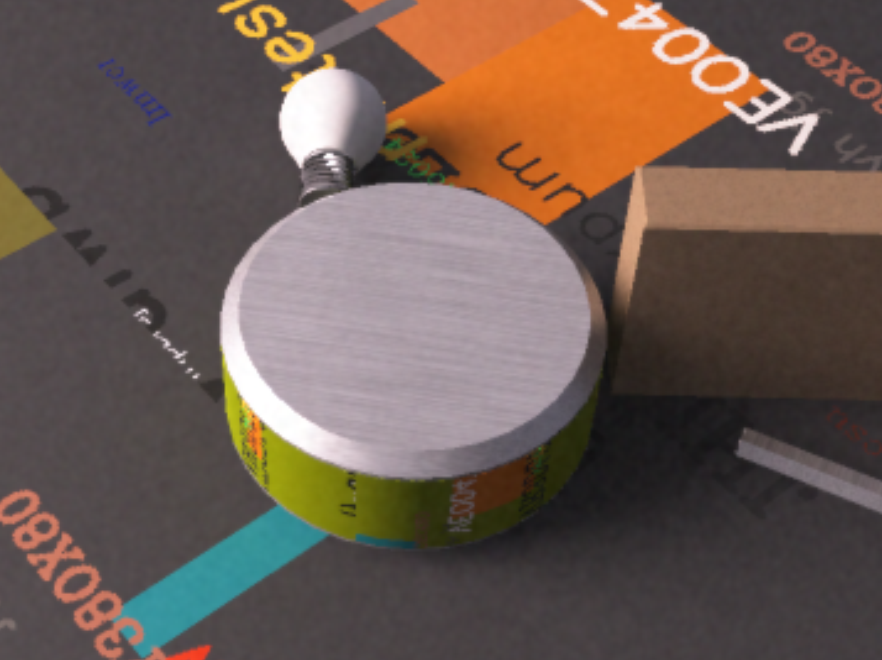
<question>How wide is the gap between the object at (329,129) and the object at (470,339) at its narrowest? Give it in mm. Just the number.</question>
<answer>10</answer>
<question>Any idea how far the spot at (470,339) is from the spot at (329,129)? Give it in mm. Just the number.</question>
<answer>85</answer>
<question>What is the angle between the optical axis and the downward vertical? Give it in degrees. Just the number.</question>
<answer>40</answer>
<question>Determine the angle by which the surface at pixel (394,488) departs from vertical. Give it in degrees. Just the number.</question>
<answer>2</answer>
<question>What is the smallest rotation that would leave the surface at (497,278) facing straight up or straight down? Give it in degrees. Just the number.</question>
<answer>0</answer>
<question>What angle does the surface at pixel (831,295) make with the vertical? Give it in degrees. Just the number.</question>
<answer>0</answer>
